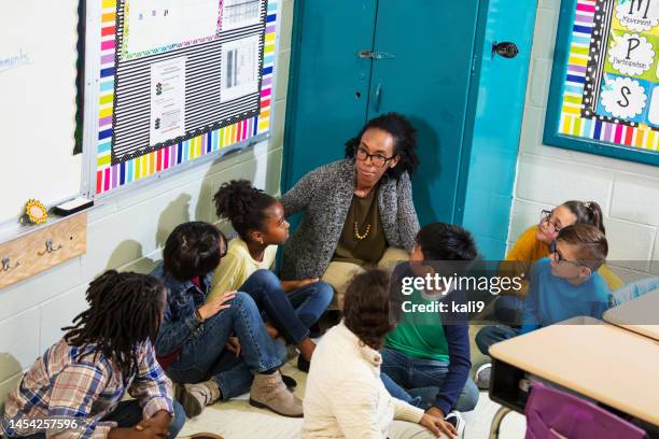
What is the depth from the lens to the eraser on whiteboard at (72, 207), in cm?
308.0
